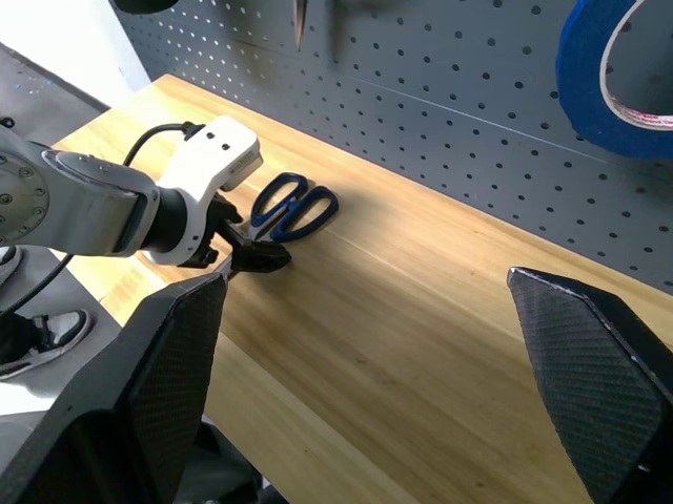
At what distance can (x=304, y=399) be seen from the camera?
0.314 meters

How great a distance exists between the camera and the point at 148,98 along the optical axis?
62.2 cm

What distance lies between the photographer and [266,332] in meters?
0.354

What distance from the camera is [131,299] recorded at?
396mm

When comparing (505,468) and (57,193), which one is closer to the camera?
(57,193)

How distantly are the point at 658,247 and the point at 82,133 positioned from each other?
0.691m

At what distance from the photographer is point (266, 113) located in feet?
1.798

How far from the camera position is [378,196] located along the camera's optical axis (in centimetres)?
42.5

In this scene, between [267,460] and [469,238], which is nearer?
[267,460]

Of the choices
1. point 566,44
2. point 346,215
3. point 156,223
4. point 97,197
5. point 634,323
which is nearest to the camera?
point 634,323

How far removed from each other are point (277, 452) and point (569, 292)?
27.0cm

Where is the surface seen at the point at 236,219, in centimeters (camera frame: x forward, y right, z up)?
(35.5, -8.0, 2.6)

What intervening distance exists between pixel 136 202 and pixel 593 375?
0.863 feet

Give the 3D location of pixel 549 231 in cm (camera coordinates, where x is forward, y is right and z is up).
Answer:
(35.6, 19.2, 1.7)

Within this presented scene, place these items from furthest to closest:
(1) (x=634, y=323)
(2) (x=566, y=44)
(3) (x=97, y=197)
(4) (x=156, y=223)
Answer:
(4) (x=156, y=223) → (3) (x=97, y=197) → (2) (x=566, y=44) → (1) (x=634, y=323)

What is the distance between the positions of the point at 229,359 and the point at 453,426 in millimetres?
183

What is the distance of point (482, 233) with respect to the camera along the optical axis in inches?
14.71

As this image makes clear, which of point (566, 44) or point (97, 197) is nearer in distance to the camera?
point (566, 44)

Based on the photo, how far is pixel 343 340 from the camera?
338 mm

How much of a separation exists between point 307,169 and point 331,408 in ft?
0.881

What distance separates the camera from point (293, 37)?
0.416m

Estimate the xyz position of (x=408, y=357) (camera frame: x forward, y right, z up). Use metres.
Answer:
(0.320, 0.061, -0.083)
